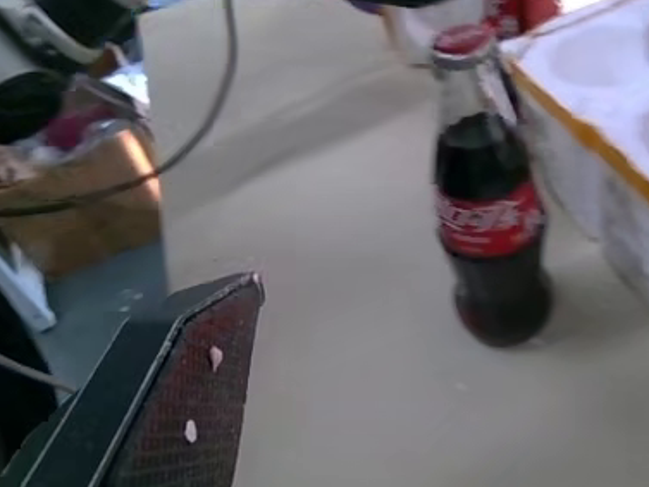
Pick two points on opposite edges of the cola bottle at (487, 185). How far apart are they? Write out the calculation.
Real size ≈ 4.4 cm
Opposite edges: (436, 190), (532, 181)
Size in pixels = √((532 − 436)² + (190 − 181)²) = 96 px
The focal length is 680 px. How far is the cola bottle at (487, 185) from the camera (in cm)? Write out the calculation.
Depth = focal length × real size ÷ size in pixels = 680 × 4.4 ÷ 96 = 31.2 cm
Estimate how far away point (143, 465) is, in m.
0.06
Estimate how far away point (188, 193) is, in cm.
53.6
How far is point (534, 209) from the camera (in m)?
0.32
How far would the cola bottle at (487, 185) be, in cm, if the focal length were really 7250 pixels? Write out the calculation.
Depth = focal length × real size ÷ size in pixels = 7250 × 4.4 ÷ 96 = 332.3 cm
